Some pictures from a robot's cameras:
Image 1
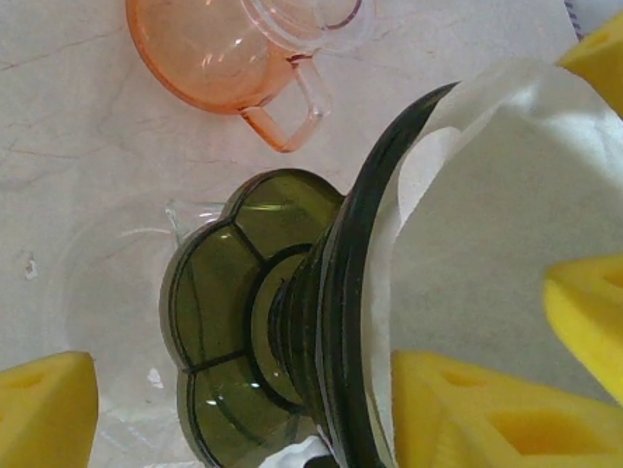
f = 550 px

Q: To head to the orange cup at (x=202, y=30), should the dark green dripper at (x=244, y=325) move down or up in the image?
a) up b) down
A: a) up
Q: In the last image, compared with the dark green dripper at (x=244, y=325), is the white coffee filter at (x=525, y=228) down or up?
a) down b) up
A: b) up
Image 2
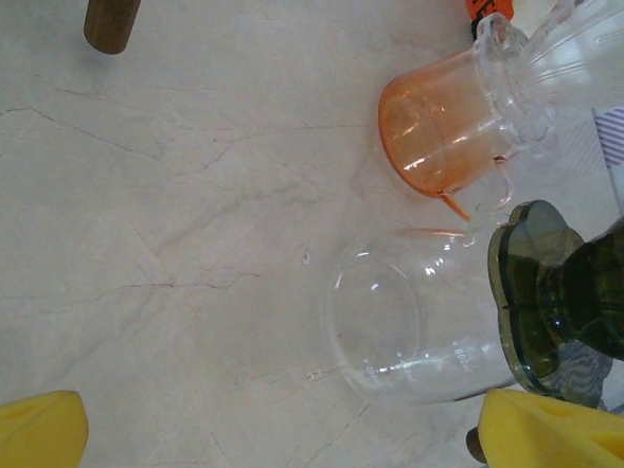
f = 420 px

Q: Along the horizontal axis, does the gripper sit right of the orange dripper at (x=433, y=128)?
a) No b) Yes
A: a) No
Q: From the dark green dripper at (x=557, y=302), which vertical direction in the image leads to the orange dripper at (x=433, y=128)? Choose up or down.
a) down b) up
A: b) up
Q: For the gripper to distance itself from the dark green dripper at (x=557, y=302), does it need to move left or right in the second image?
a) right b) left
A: b) left
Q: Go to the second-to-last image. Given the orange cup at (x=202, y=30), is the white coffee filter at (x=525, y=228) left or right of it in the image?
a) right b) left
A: a) right
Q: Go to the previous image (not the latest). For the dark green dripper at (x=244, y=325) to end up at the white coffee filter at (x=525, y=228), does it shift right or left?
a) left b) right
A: b) right
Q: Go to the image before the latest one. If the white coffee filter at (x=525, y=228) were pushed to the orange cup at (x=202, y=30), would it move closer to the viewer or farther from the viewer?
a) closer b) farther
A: b) farther
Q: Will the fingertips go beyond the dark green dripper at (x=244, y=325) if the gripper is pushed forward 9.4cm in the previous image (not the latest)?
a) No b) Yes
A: b) Yes
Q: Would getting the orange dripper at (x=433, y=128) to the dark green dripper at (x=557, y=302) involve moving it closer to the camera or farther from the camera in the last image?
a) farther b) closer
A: b) closer
